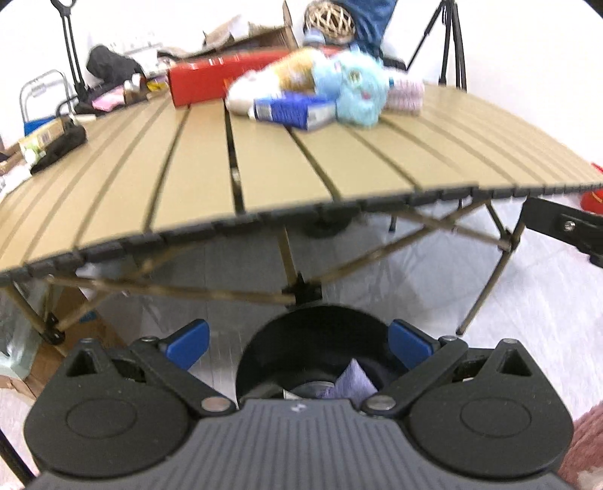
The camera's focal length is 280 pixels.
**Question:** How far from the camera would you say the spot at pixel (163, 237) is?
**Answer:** 15.3 cm

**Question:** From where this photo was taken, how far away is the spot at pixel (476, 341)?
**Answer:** 60.0 cm

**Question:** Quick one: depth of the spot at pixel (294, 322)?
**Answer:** 39.1 cm

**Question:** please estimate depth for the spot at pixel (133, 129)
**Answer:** 34.0 cm

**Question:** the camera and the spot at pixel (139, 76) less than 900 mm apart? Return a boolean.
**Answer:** true

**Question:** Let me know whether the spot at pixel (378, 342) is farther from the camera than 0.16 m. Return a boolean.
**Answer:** true

